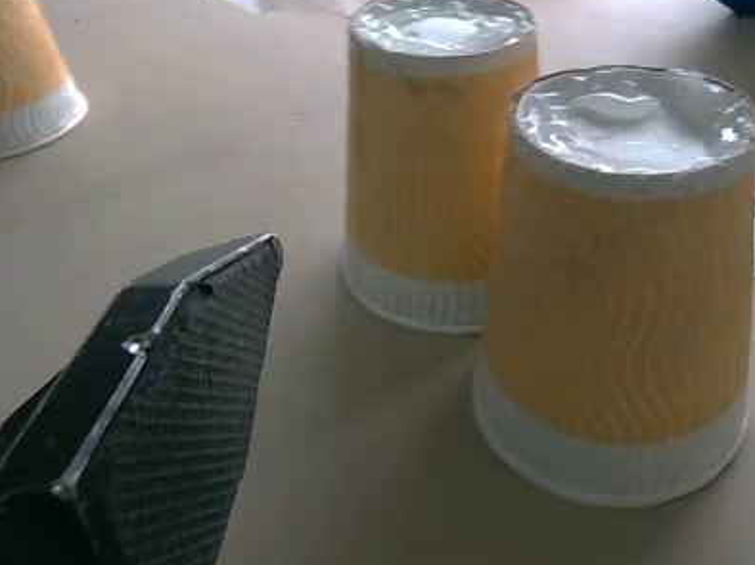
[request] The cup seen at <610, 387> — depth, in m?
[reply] 0.160 metres
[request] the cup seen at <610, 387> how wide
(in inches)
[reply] 2.3 inches
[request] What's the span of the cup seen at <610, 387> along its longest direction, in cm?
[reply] 9.8 centimetres
